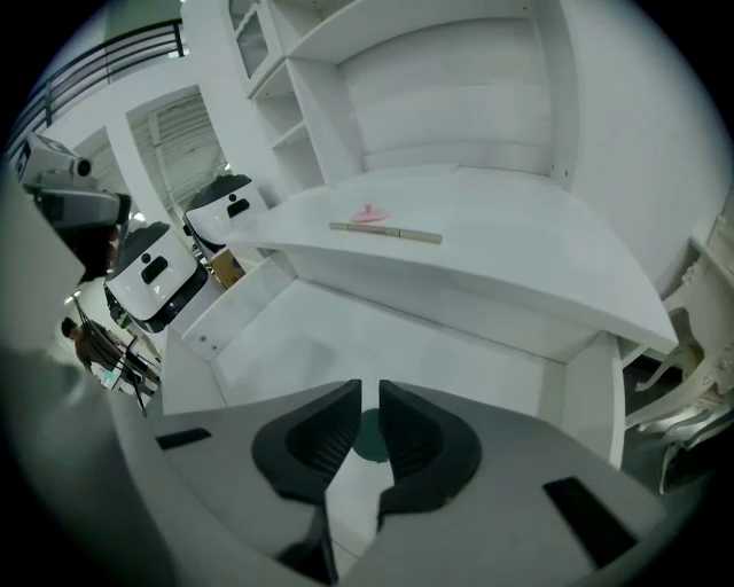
### please estimate depth for pixel 427,171
Its depth is about 434 mm.

### Which is the more faraway one, the dark knob @ 373,436 or pixel 449,280?
I think the dark knob @ 373,436.

### How far back from pixel 508,247 is pixel 443,385 along the optical axis?
That's about 56 mm.

